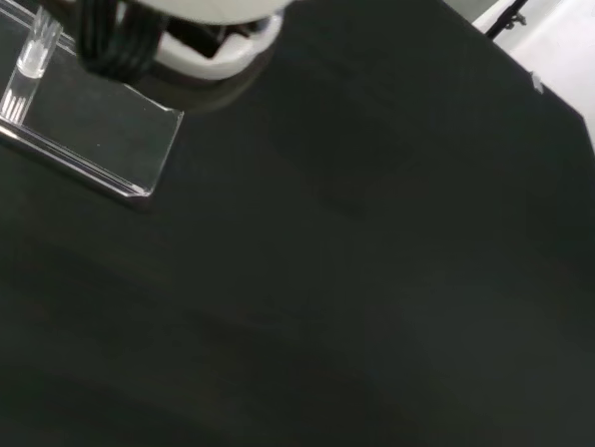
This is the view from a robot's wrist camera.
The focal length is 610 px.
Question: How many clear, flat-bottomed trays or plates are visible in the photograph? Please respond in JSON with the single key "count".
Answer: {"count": 1}

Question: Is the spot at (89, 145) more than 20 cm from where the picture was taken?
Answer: Yes

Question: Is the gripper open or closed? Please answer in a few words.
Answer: It cannot be determined clearly.

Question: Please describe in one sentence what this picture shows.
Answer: The picture shows a large dark surface viewed from above, with a transparent rectangular object and a clear tube at the left, and part of a white and black device at the top.

